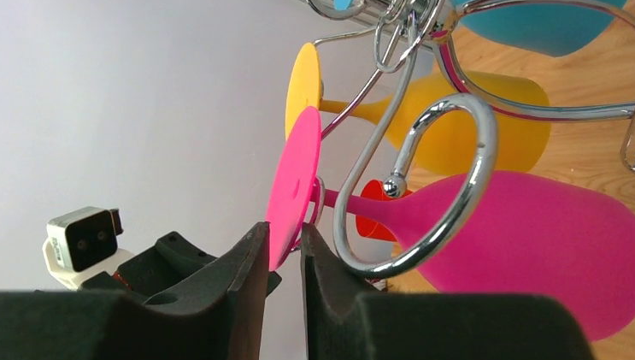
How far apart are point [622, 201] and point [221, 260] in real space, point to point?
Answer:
41.8 cm
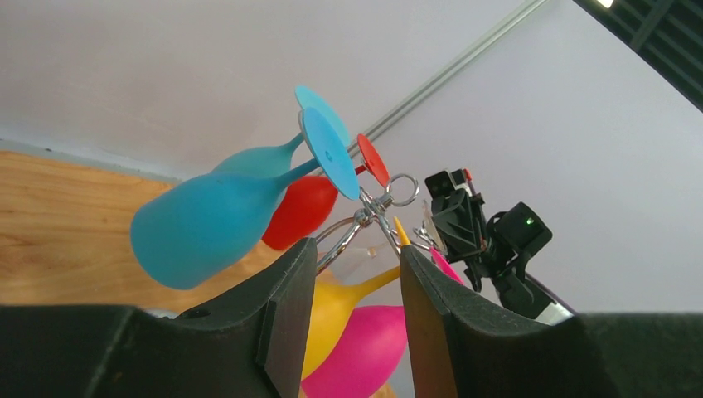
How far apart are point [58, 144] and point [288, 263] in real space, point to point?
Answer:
57.1 cm
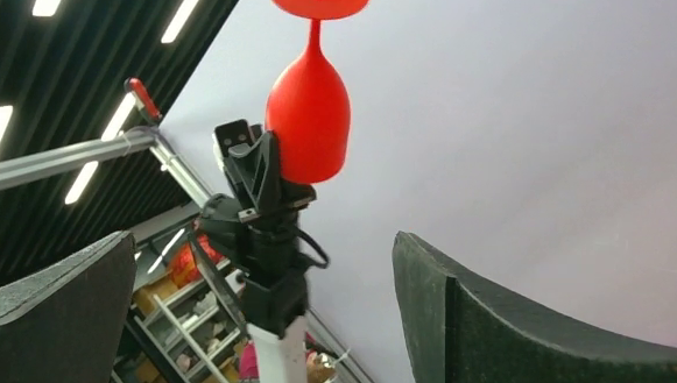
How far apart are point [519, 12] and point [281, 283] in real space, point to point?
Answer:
48.7 cm
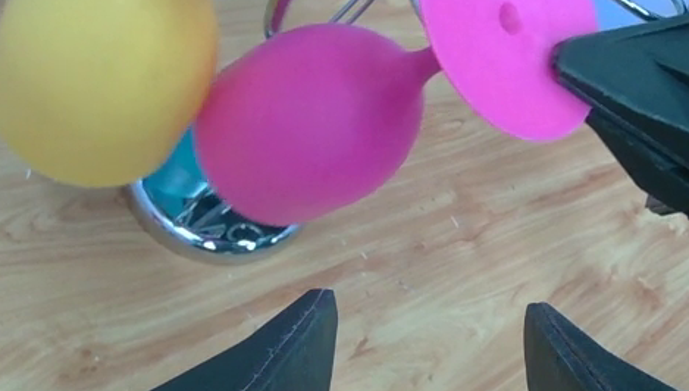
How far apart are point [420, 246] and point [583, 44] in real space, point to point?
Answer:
38.7 cm
